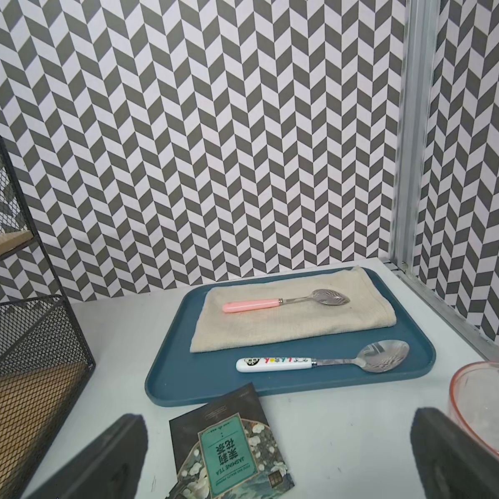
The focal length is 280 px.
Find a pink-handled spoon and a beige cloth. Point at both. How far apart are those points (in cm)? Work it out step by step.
Pink-handled spoon: pixel (327, 297), depth: about 41.5 cm
Beige cloth: pixel (305, 319), depth: about 37.5 cm
Offset across the image: about 4.7 cm
Depth offset = 41.5 - 37.5 = 4.0 cm
Total distance = sqrt(offset across the image^2 + depth offset^2) = sqrt(4.7^2 + 4.0^2) = 6.2 cm
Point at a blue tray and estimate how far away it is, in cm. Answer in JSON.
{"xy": [188, 378], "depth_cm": 32.2}
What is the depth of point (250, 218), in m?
0.523
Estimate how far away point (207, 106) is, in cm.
44.2
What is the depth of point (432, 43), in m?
0.425
